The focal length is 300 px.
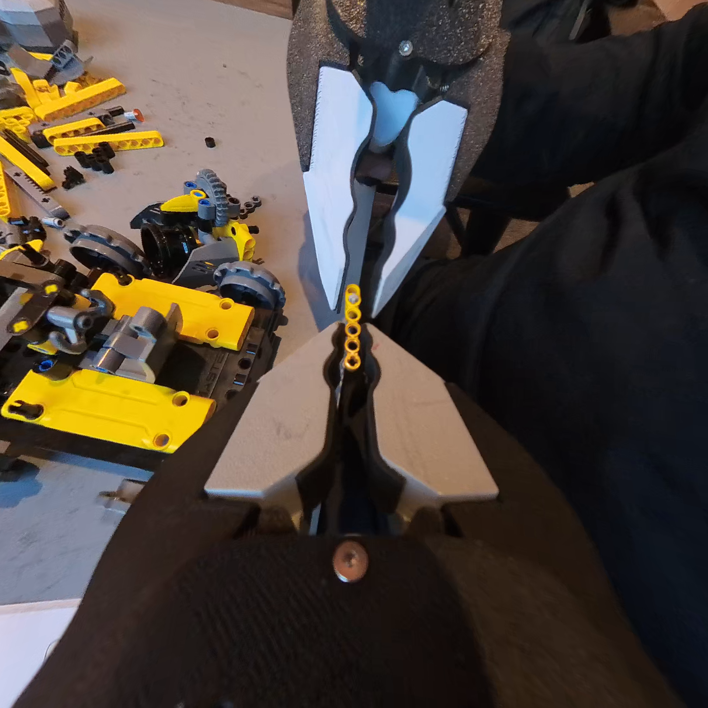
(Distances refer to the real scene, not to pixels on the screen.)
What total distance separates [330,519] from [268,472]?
3.94 inches

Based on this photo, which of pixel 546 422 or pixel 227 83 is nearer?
pixel 546 422

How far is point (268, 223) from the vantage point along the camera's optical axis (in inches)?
8.68

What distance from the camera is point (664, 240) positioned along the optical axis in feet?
0.447

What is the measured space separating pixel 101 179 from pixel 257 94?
0.167m

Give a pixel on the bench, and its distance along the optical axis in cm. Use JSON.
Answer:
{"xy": [214, 69], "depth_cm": 29.4}

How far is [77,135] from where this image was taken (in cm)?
22.7

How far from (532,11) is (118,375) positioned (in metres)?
0.903

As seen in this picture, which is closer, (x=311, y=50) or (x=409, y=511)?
(x=409, y=511)

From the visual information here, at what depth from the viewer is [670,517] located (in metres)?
0.105

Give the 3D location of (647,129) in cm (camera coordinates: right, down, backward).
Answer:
(24.3, -18.5, -24.5)

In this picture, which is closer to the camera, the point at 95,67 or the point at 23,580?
the point at 23,580

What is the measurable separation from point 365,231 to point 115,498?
21.4 cm

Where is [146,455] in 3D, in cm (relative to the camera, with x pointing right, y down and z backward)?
(-8.6, 4.2, -12.3)

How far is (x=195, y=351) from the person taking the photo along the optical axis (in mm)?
139

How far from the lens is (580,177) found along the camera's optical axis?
28.7 cm

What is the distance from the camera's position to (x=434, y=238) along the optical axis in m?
1.149

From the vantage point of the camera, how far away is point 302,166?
0.435 feet
